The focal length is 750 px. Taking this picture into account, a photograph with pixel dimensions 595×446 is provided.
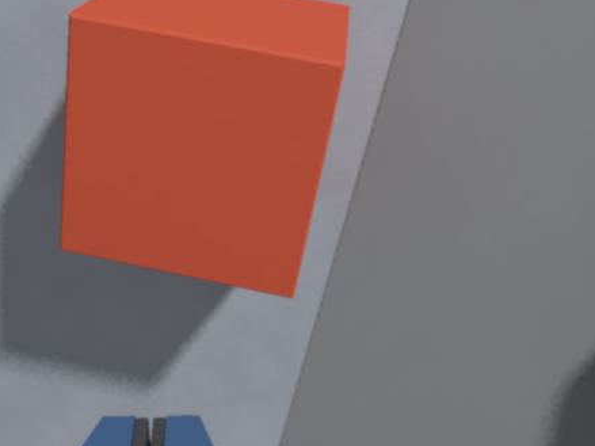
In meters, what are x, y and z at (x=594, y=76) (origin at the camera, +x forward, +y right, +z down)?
(0.211, 0.080, -0.040)

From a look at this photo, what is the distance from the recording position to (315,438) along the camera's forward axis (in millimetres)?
279

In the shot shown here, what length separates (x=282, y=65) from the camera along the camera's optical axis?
0.509ft

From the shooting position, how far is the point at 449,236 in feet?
0.776

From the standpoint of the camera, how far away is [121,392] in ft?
0.912

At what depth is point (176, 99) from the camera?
0.525 feet

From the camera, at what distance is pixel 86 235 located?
17.8 cm

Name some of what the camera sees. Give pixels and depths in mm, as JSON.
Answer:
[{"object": "block", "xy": [198, 126], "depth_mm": 163}]

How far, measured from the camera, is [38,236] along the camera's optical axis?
0.817 feet

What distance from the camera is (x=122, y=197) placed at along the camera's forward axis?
0.565ft
